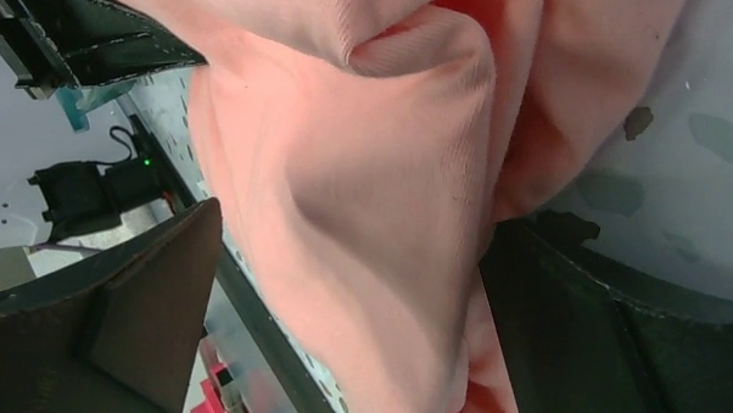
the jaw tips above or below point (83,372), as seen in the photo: Above.
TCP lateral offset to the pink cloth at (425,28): Right: 1.3 centimeters.
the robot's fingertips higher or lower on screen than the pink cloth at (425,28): Lower.
